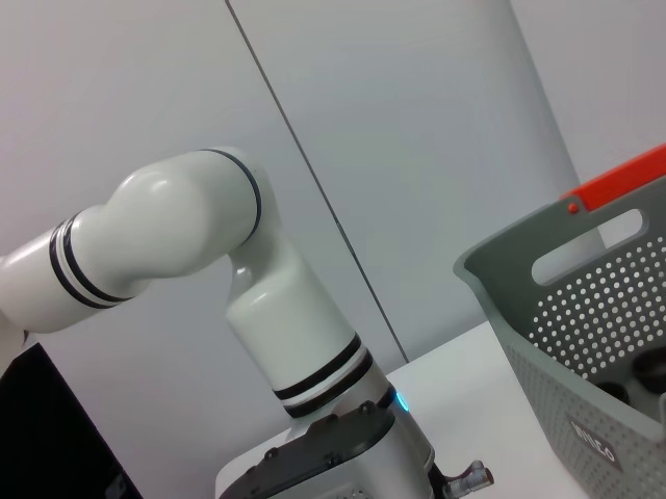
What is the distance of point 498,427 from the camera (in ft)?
2.017

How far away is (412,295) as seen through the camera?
83.8 cm

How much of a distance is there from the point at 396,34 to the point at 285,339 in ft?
1.613

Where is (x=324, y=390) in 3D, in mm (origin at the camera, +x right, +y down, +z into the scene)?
(-9, 83, 385)

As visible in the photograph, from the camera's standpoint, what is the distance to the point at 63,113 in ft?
2.383

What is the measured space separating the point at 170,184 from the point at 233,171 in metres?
0.042

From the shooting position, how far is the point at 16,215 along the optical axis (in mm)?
747

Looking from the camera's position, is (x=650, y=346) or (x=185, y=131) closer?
(x=650, y=346)

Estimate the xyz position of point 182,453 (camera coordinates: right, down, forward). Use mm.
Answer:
(-208, 266, 845)

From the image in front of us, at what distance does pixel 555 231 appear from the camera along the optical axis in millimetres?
552

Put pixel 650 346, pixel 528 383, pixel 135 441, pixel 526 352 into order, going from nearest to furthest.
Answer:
pixel 526 352
pixel 528 383
pixel 650 346
pixel 135 441

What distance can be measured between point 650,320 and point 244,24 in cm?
53.0

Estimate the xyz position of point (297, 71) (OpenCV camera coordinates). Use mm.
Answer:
(-50, -216, 748)

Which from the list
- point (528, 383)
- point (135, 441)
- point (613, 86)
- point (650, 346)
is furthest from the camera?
point (135, 441)

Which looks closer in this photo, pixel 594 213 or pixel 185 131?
pixel 594 213

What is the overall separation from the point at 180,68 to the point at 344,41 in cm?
19.3

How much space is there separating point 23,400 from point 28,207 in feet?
0.914

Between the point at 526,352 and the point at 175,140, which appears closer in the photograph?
the point at 526,352

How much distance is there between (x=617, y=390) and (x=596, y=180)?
0.185 m

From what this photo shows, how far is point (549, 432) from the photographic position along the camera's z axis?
504 mm

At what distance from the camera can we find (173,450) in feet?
2.763

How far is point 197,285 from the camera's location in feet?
2.608

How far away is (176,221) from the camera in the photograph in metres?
0.341
